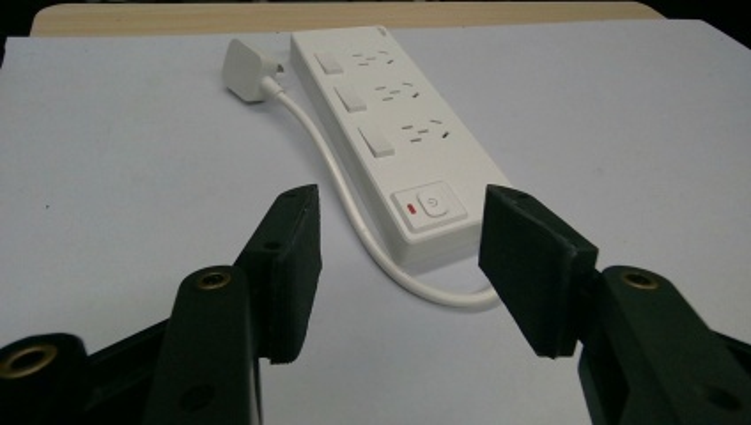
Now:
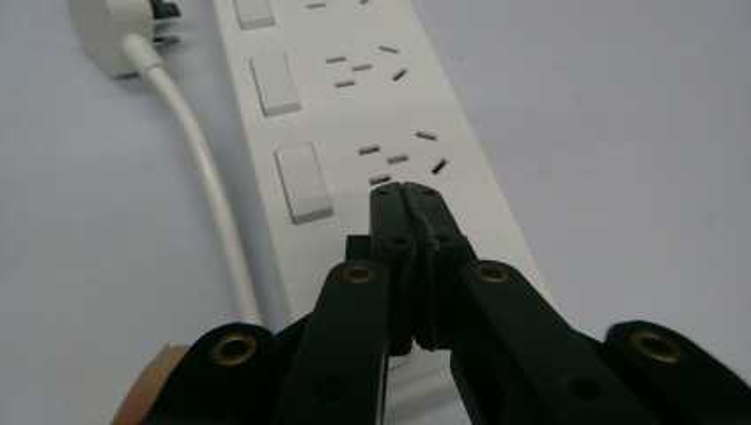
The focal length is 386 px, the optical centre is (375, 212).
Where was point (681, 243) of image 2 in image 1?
[585, 183]
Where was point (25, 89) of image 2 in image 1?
[195, 110]
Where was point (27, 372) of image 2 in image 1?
[228, 242]
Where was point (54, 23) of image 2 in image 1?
[204, 78]
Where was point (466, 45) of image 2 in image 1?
[445, 89]
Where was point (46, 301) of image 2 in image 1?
[230, 210]
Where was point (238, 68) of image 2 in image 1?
[328, 91]
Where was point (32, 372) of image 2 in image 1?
[231, 242]
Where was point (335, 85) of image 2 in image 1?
[382, 99]
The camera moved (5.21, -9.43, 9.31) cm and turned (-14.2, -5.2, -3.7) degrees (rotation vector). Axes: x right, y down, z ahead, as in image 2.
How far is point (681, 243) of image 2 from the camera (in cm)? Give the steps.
Same point in image 1: (585, 183)
Lens distortion: small
With the camera's turn undone = (585, 183) rotated by (14.2, 5.2, 3.7) degrees = (650, 95)
Parallax in y = 95 - 243 = -148 px
Pixels from centre = 95 - 212 = -117 px
Depth = (focal length · move down - pixels from centre · move ahead) / parallax = (386 · (-9.43) - (-117) · 9.31) / (-148) = (-3639.98 - (-1089.27)) / (-148) = -2550.71 / (-148) = 17.2 cm
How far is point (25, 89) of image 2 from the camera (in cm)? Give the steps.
Same point in image 1: (195, 110)
Lens distortion: small
With the camera's turn undone = (195, 110) rotated by (14.2, 5.2, 3.7) degrees = (230, -7)
Parallax in x = 230 - 25 = 205 px
Pixels from centre = 230 - 375 = -145 px
Depth = (focal length · move right - pixels from centre · move ahead) / parallax = (386 · 5.21 - (-145) · 9.31) / 205 = (2011.06 - (-1349.95)) / 205 = 3361.01 / 205 = 16.4 cm
